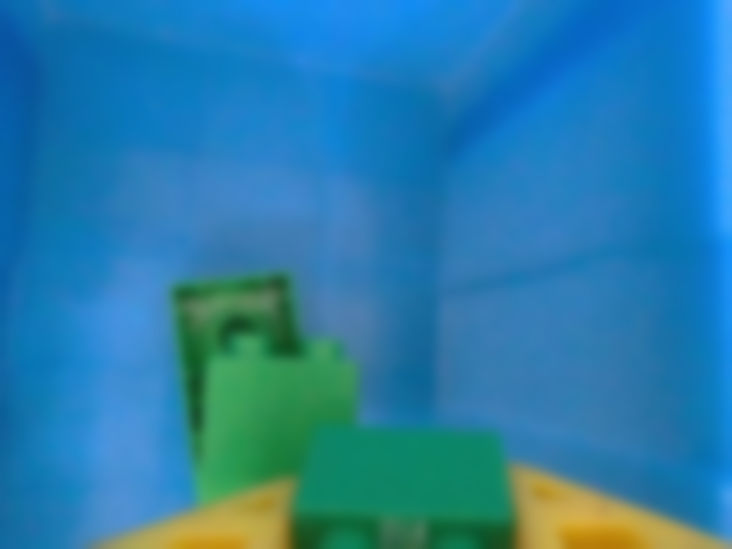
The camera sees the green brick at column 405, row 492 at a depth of 3.0 inches.
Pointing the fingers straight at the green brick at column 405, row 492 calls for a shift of 0.0 inches to the right and 0.6 inches up.
